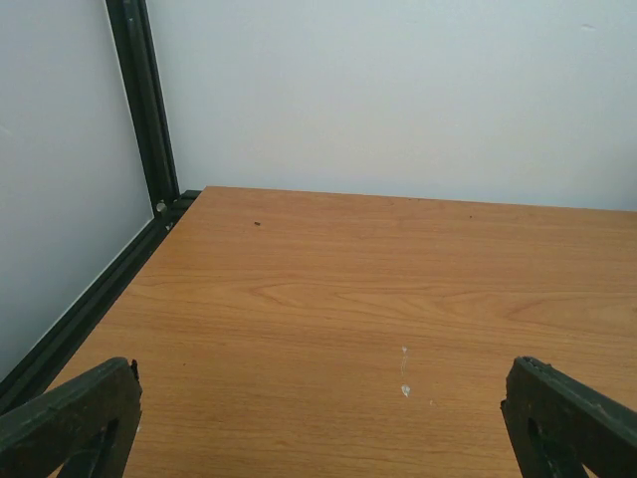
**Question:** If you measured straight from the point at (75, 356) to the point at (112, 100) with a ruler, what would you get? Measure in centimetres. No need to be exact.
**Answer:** 28

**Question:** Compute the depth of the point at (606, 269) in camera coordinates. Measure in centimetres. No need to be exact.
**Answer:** 36

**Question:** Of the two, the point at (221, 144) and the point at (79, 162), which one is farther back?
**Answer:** point at (221, 144)

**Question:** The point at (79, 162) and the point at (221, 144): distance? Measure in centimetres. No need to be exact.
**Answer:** 16

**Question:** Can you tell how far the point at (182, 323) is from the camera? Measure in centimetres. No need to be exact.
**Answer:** 29

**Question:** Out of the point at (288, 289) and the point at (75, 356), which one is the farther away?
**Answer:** point at (288, 289)

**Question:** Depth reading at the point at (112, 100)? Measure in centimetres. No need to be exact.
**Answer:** 42

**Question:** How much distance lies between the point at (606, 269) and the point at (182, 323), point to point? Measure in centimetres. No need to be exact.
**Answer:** 38

